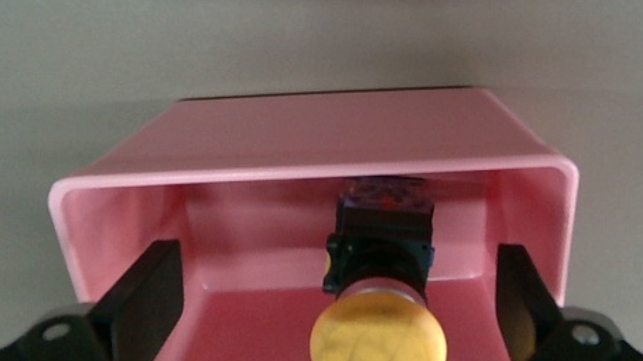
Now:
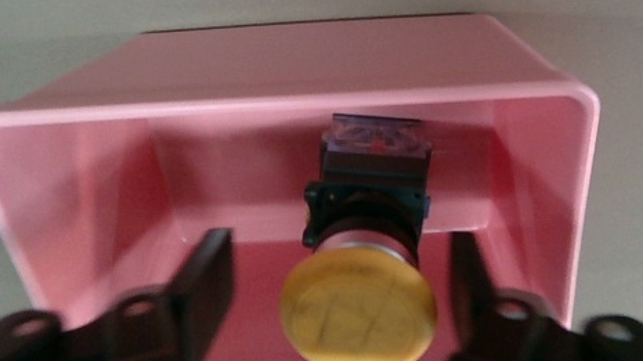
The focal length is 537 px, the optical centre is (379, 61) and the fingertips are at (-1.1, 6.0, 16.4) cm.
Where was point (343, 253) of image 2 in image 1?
[366, 298]
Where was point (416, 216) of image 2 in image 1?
[423, 265]
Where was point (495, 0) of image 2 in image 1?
[489, 75]
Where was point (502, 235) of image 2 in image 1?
[495, 283]
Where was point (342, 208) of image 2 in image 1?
[359, 258]
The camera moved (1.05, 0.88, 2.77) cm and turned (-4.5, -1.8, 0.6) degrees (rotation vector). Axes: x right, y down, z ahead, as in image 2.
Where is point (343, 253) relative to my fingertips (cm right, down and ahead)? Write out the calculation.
Same point in image 1: (366, 298)
Lens distortion: small
With the camera's turn undone = (366, 298) rotated by (4.5, 1.8, -0.6) degrees = (385, 249)
Parallax in x = 385 - 343 = 42 px
Pixels from centre = 385 - 379 = 6 px
Depth = (focal length * move right - pixels from centre * move ahead) / parallax = (537 * 1.05 - 6 * 2.77) / 42 = (563.85 - 16.62) / 42 = 547.23 / 42 = 13.0 cm
Right of the camera = (x - centre x) * depth / focal length = (343 - 379) * 13.0 / 537 = -0.9 cm
Down from the camera = (y - centre y) * depth / focal length = (253 - 61) * 13.0 / 537 = 4.6 cm
Offset = (right, down, depth) - fingertips = (-0.9, 4.6, 13.0) - (-1.1, 6.0, 16.4) = (0.2, -1.4, -3.4) cm
Between the fingers? maybe
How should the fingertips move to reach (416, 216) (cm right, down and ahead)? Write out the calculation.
Same point in image 1: (423, 265)
Lens distortion: small
With the camera's turn undone = (423, 265) rotated by (4.5, 1.8, -0.6) degrees = (441, 218)
Parallax in x = 441 - 416 = 25 px
Pixels from centre = 441 - 379 = 62 px
Depth = (focal length * move right - pixels from centre * move ahead) / parallax = (537 * 1.05 - 62 * 2.77) / 25 = (563.85 - 171.74) / 25 = 392.11 / 25 = 15.7 cm
Right of the camera = (x - centre x) * depth / focal length = (416 - 379) * 15.7 / 537 = 1.1 cm
Down from the camera = (y - centre y) * depth / focal length = (216 - 61) * 15.7 / 537 = 4.5 cm
Offset = (right, down, depth) - fingertips = (1.1, 4.5, 15.7) - (-1.1, 6.0, 16.4) = (2.2, -1.5, -0.7) cm
Between the fingers? maybe
